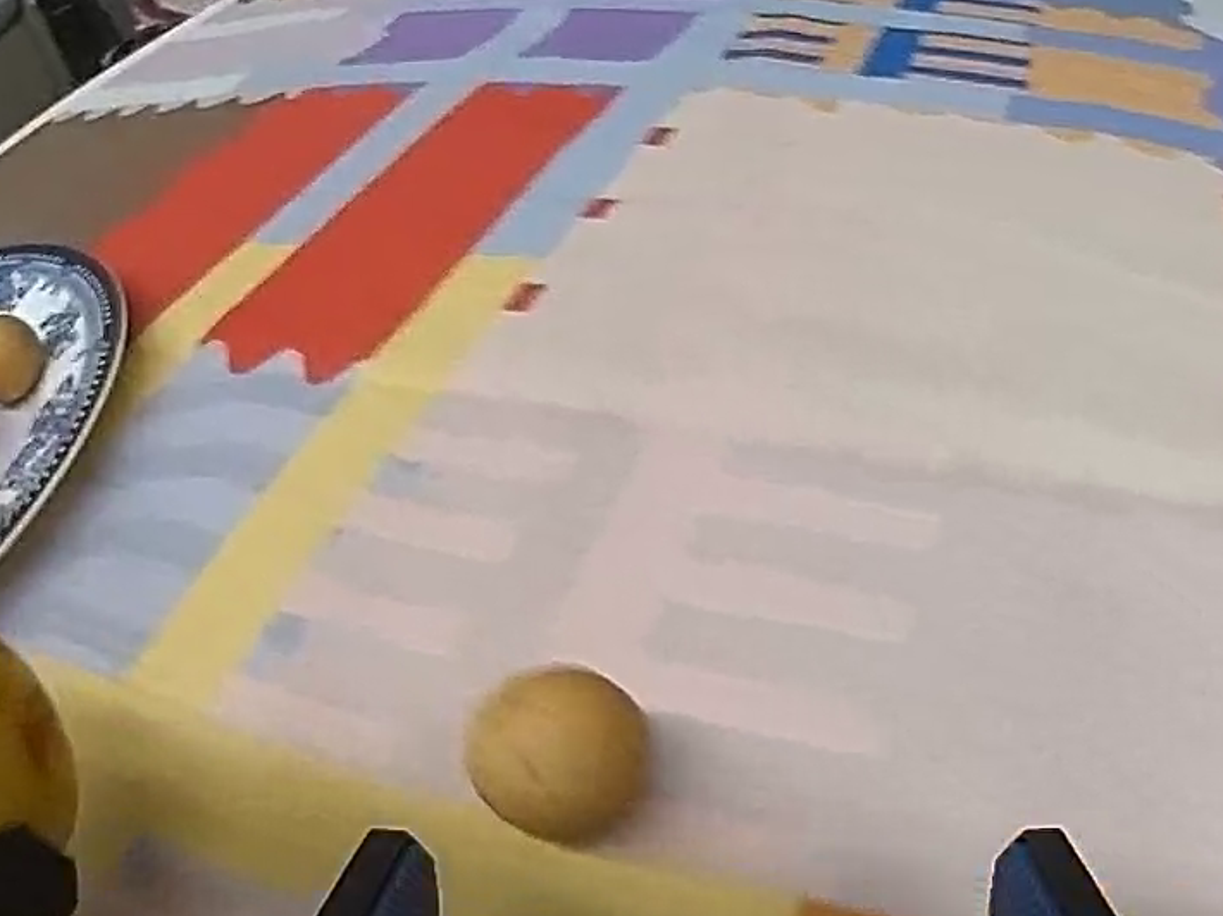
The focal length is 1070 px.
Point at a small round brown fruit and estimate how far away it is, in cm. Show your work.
Location: (558, 746)
Edges: (497, 689), (624, 816)
Span in the image = √((624 - 497)² + (816 - 689)²) = 180 px
True span ≈ 2.7 cm
Depth = focal length · true span / span in the image = 1070 · 2.7 / 180 = 16.1 cm
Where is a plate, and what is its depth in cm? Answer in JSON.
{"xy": [52, 288], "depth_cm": 28.3}
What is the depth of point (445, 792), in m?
0.17
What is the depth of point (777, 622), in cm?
19.3
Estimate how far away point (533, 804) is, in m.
0.15
